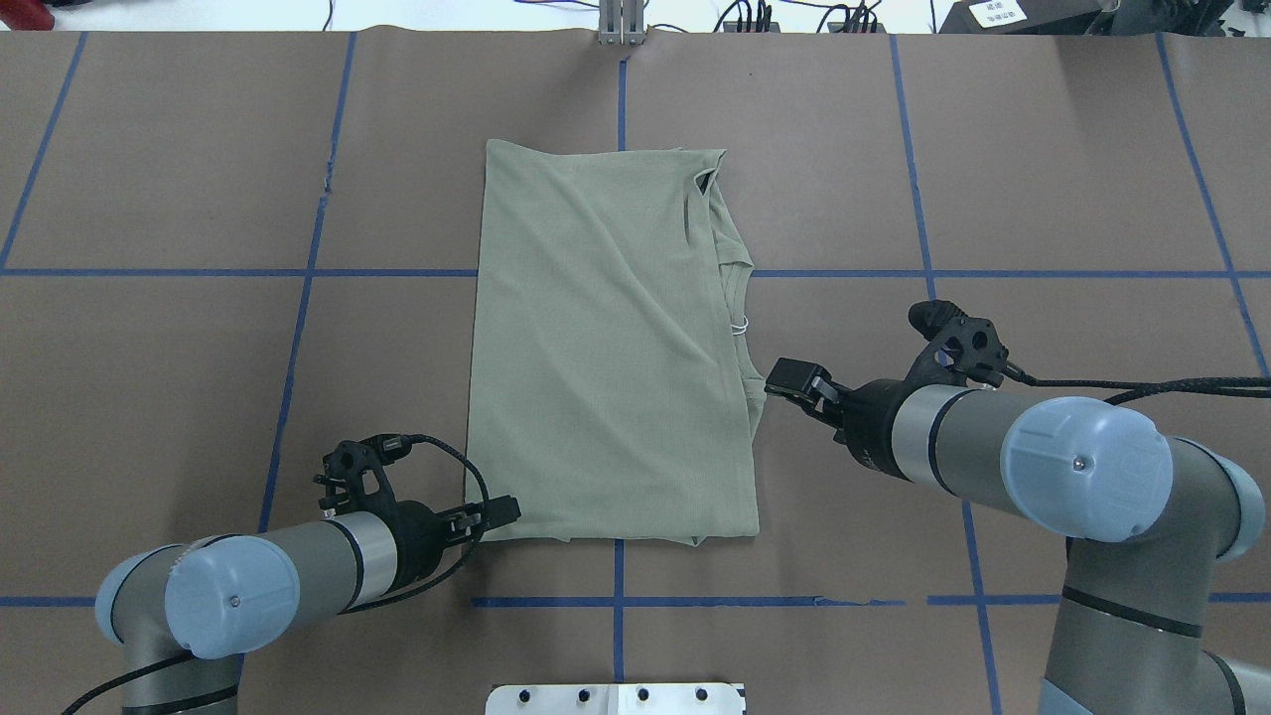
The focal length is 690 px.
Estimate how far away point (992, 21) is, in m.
1.092
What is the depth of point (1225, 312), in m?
0.893
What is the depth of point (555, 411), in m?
0.821
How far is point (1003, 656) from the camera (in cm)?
74.0
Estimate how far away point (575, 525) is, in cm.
76.7
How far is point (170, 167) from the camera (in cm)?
94.1
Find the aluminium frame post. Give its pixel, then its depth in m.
(621, 22), 0.990 m
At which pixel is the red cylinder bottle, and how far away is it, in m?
(19, 15), 1.118 m
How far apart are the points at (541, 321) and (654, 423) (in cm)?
18.9
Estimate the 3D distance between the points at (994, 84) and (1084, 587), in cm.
83.0
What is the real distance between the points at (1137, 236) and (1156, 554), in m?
0.682
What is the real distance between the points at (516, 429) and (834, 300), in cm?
43.1
